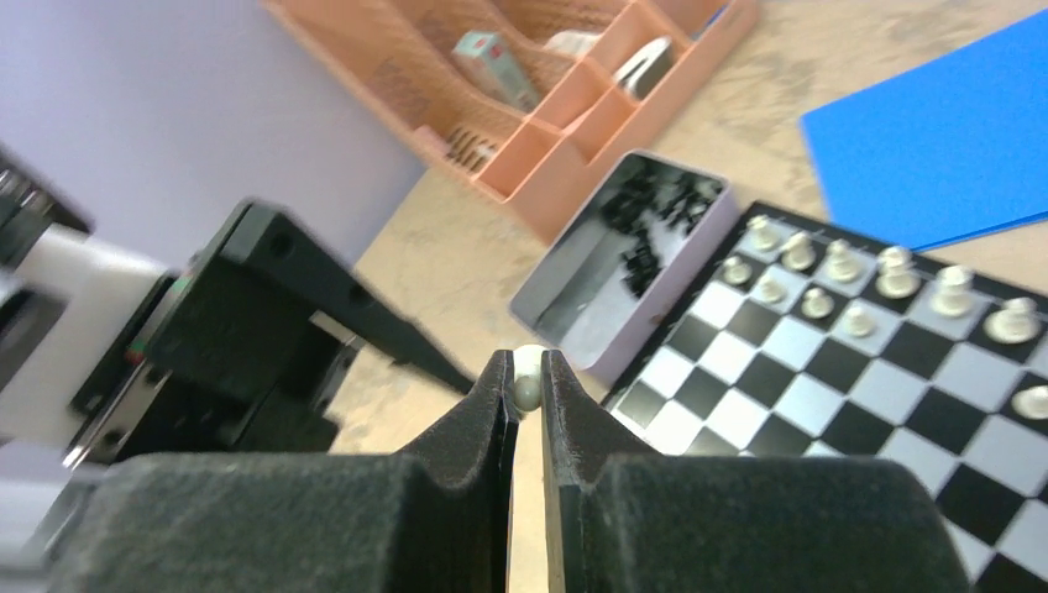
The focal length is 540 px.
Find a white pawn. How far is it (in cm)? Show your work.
Location: (1014, 324)
Edge pixels: (1011, 299), (1011, 342)
Span in pixels = 342 - 299 = 43 px
Physical span ≈ 2.5 cm
Depth = focal length · physical span / span in pixels = 540 · 2.5 / 43 = 31.4 cm
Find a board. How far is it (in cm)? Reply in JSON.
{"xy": [752, 379], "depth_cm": 37.0}
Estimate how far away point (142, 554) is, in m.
0.03
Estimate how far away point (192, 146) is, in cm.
60.6
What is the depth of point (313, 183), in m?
0.70
